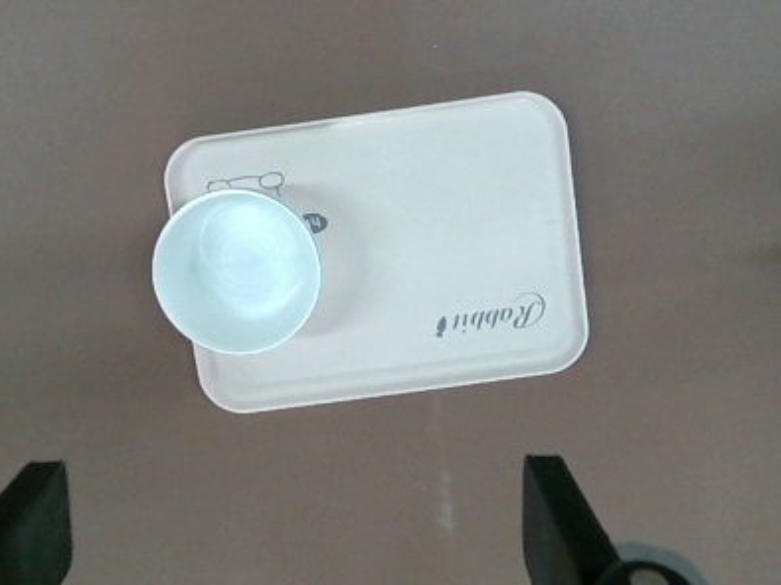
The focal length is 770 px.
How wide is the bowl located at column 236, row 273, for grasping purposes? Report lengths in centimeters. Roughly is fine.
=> roughly 12cm
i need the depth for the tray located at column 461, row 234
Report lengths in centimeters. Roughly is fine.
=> roughly 59cm
